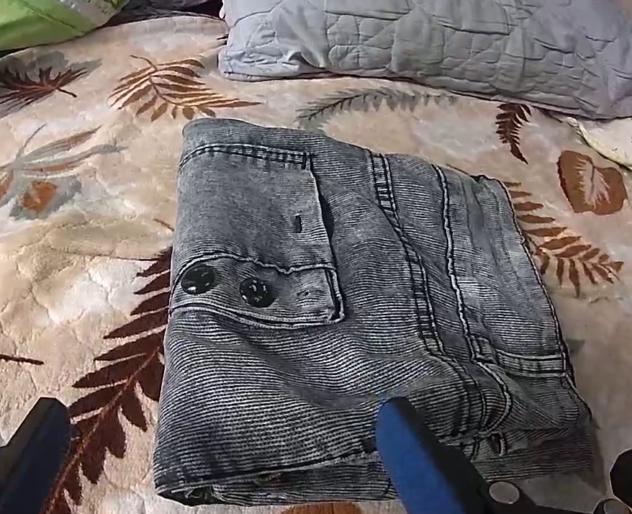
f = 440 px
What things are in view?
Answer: Folded grey denim garment, leaf-print blanket, grey quilted pillow, green fabric, blue gripper jaws
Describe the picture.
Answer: A folded grey denim garment with black buttons lies on a beige leaf-print blanket, with a grey quilted pillow behind it and blue gripper jaws in front.
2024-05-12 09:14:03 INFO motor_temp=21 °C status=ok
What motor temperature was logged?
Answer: The logged motor temperature was 21 °C.
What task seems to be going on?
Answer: Folding or handling clothing
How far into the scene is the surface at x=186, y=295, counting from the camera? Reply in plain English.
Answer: 17 centimetres.
